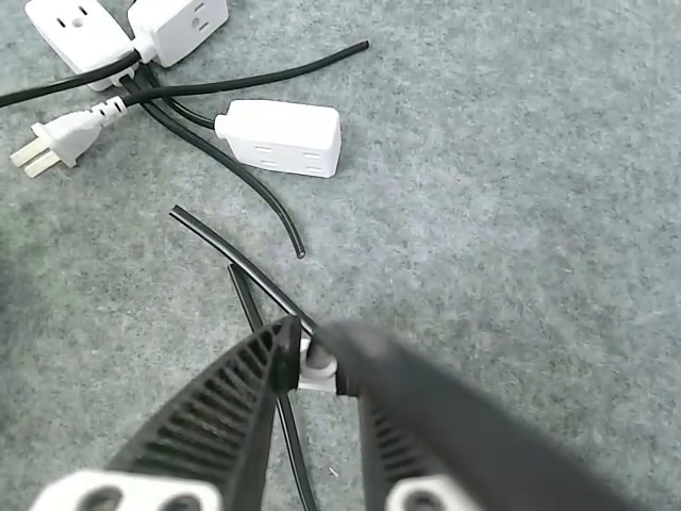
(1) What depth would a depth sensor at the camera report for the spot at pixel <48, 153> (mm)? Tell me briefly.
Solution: The camera is 229 mm from the spot at pixel <48, 153>.
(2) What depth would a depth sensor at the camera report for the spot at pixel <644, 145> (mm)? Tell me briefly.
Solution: The camera is 247 mm from the spot at pixel <644, 145>.
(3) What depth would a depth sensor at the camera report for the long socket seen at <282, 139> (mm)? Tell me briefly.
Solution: The camera is 213 mm from the long socket seen at <282, 139>.
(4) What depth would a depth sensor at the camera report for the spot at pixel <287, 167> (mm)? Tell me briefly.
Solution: The camera is 230 mm from the spot at pixel <287, 167>.
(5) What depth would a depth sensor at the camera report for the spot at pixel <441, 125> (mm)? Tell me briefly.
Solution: The camera is 248 mm from the spot at pixel <441, 125>.
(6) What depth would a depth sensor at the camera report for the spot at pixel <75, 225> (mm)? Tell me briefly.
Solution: The camera is 232 mm from the spot at pixel <75, 225>.
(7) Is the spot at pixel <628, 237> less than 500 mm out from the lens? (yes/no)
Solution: Yes
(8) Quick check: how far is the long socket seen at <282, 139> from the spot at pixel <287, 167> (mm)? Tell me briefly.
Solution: Somewhere around 19 mm.
